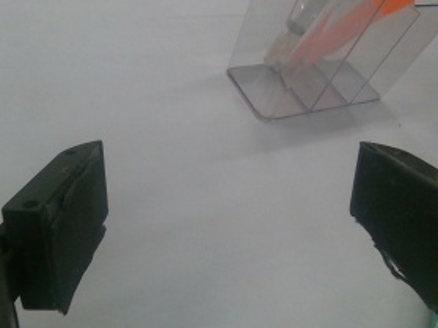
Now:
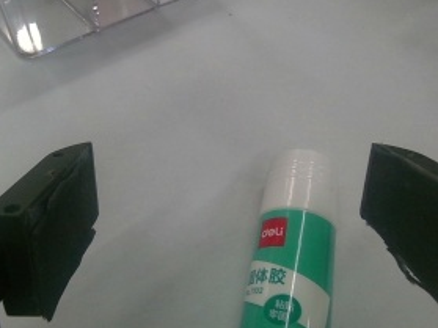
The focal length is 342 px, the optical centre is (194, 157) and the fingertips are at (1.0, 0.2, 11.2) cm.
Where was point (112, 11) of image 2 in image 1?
[318, 101]
